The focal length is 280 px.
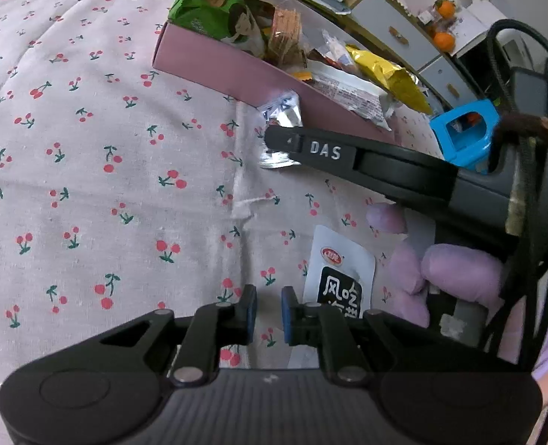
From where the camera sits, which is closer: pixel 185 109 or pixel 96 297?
pixel 96 297

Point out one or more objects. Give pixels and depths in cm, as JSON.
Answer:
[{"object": "white sachet", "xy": [337, 274], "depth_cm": 20.6}, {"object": "box", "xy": [216, 68], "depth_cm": 18.1}]

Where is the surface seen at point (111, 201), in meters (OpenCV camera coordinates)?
(-0.089, -0.012, 0.134)

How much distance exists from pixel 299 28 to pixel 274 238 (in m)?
0.158

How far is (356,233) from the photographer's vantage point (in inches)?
9.18

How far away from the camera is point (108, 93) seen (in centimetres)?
15.1

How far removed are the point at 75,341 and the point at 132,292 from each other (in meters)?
0.042

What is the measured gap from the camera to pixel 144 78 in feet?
0.557

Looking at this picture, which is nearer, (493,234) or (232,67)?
(493,234)

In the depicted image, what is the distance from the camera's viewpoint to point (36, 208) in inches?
4.27

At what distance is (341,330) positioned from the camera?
0.262 ft

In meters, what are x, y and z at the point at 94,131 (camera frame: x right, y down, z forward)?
(-0.110, -0.056, 0.139)

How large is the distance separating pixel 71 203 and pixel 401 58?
1.319m

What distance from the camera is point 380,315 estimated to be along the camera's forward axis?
90mm

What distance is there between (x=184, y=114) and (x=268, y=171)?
2.94 inches

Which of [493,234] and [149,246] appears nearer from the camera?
[493,234]

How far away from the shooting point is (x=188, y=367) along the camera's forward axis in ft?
0.198

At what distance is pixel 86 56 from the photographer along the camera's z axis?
0.149m
